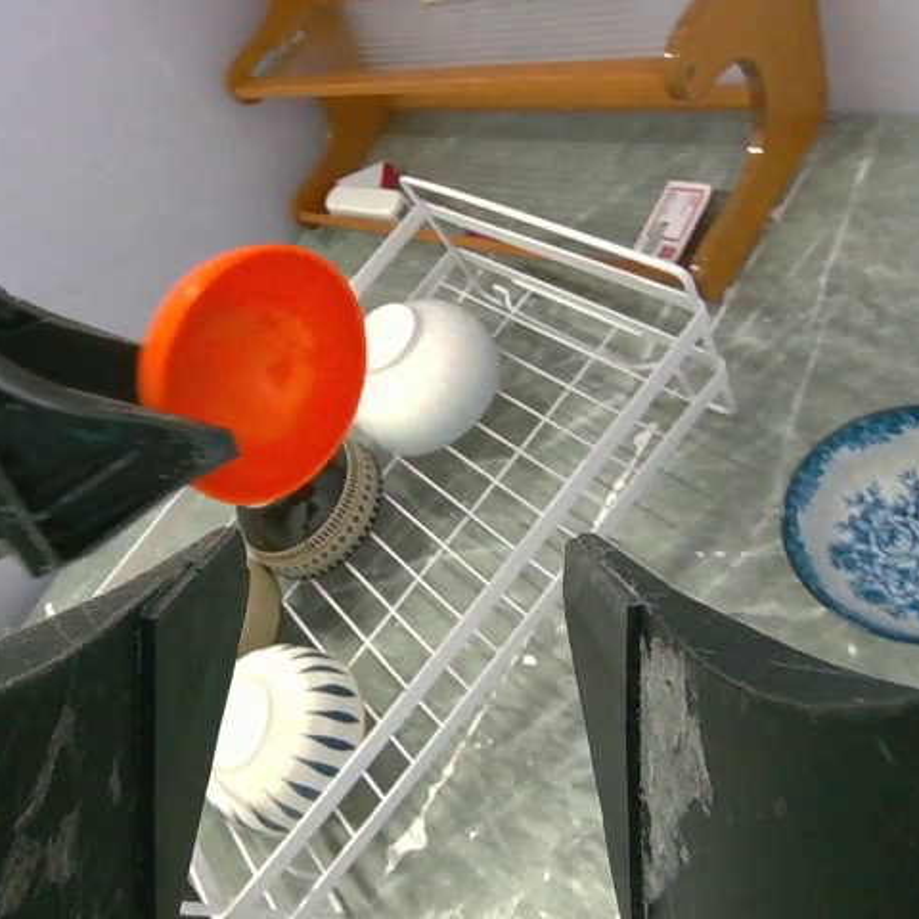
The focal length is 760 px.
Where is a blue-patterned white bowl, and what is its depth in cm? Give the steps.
Pixel: (906, 525)
Edges: (906, 408), (906, 640)
Span in the image = 640 - 408 = 232 px
Physical span ≈ 11.1 cm
Distance from the camera = focal length * physical span / span in the image = 760 * 11.1 / 232 = 36.4 cm
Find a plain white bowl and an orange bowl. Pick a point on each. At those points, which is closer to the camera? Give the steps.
Plain white bowl: pixel (433, 358), depth ≈ 49.6 cm
Orange bowl: pixel (251, 353), depth ≈ 31.9 cm
Comparison: 31.9 < 49.6
Answer: orange bowl
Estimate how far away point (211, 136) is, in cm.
76.8
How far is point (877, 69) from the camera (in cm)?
49.6
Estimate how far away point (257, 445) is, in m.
0.33
